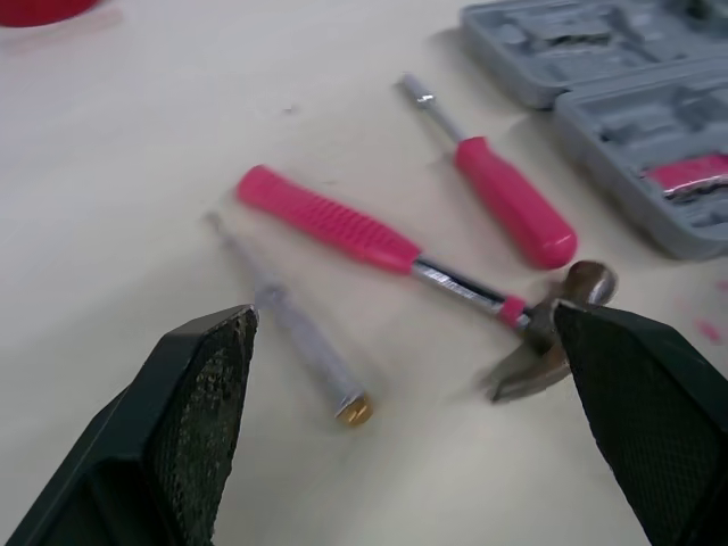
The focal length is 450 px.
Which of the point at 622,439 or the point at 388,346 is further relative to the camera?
the point at 388,346

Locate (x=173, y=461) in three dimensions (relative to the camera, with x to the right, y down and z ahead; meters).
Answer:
(-0.027, 0.025, 0.061)

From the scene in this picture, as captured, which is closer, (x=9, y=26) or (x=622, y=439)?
(x=622, y=439)

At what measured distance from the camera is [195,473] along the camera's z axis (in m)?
0.067

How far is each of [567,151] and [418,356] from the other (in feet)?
0.500

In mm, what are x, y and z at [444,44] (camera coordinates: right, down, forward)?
(53, -163, 317)

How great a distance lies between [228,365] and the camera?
0.275 feet

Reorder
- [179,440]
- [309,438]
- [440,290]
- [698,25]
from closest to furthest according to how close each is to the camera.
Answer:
1. [179,440]
2. [309,438]
3. [440,290]
4. [698,25]

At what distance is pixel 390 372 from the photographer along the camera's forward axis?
0.558 feet

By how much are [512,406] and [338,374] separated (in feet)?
0.207

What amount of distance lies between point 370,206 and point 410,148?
0.162ft

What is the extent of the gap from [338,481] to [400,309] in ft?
0.233

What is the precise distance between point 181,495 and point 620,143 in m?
0.257

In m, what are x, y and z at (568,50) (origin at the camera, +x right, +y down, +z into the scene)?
(0.136, -0.154, 0.306)

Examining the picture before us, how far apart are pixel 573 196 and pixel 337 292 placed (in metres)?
0.131

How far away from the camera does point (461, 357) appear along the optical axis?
0.173m

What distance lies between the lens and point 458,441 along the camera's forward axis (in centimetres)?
15.4

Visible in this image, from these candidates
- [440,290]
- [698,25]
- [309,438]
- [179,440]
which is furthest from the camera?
[698,25]

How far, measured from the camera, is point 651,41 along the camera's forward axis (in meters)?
0.314

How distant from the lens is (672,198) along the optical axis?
210 millimetres

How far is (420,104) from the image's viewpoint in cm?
26.7

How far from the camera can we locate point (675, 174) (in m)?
0.215

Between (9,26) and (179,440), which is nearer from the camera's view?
(179,440)
